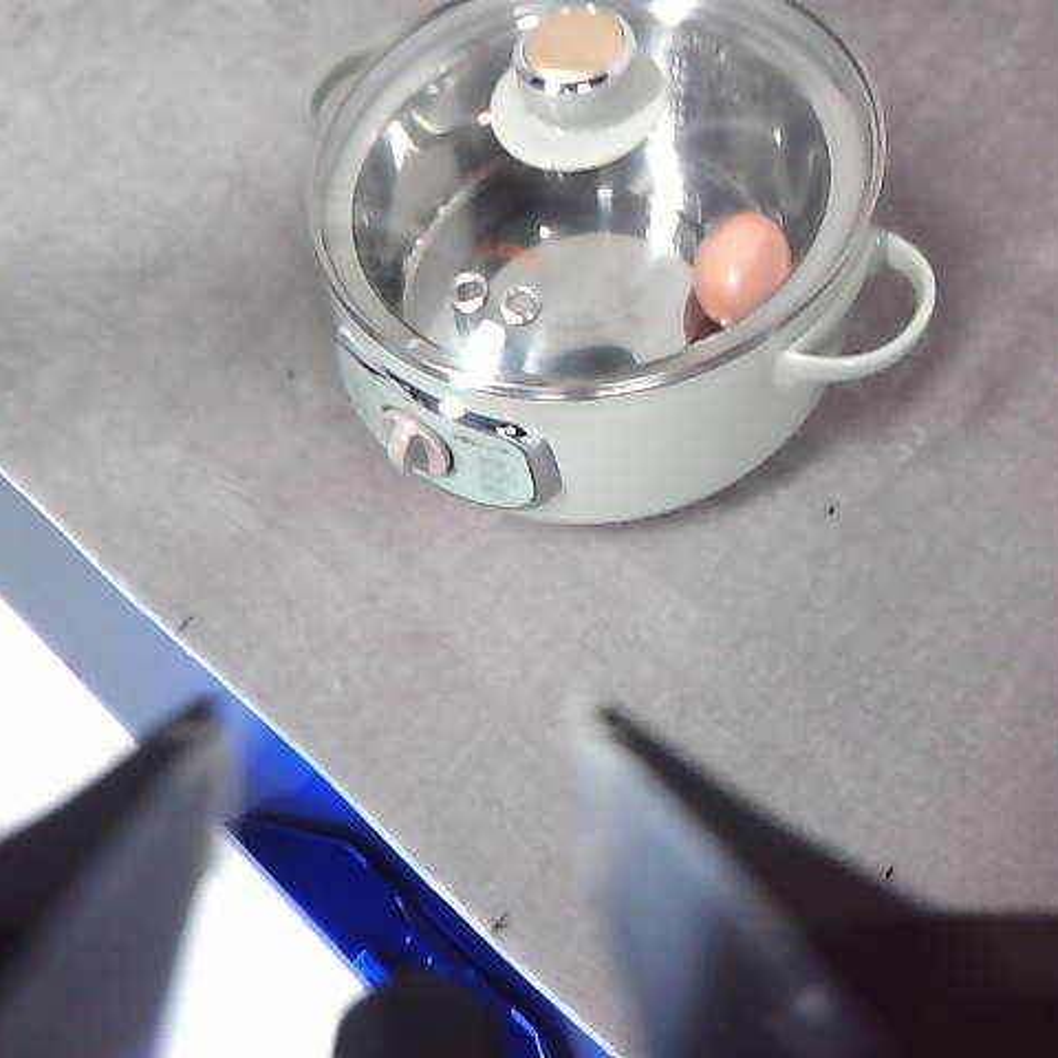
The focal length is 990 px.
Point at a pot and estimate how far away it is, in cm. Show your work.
Location: (627, 474)
Endpoints: (318, 262), (926, 262)
Apparent size = 926 - 318 = 608 px
True size ≈ 24.4 cm
Depth = focal length * true size / apparent size = 990 * 24.4 / 608 = 39.7 cm
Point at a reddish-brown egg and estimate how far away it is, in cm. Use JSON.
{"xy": [743, 267], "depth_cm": 45.2}
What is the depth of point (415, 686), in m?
0.48
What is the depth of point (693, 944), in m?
0.09
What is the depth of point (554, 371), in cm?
49.0
